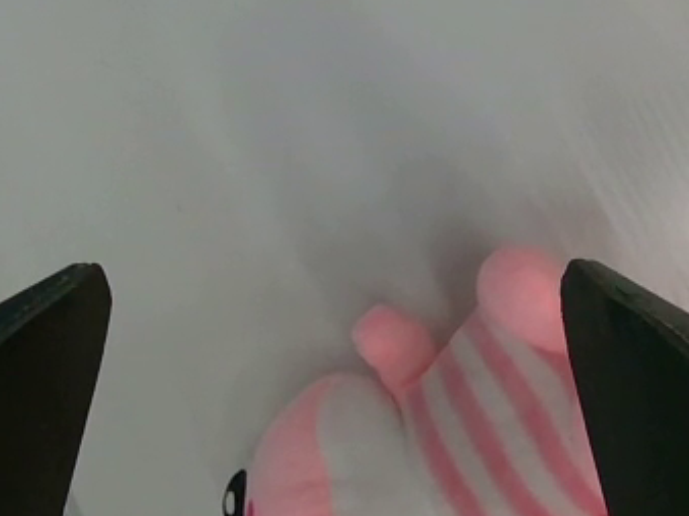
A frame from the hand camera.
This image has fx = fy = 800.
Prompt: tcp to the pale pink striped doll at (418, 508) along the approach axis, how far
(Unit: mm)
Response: 12 mm

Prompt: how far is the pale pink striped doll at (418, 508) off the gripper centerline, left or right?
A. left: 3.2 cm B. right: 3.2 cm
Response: B

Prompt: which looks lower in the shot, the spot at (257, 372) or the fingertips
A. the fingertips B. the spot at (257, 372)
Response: B

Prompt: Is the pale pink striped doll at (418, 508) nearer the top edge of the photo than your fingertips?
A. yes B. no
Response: B

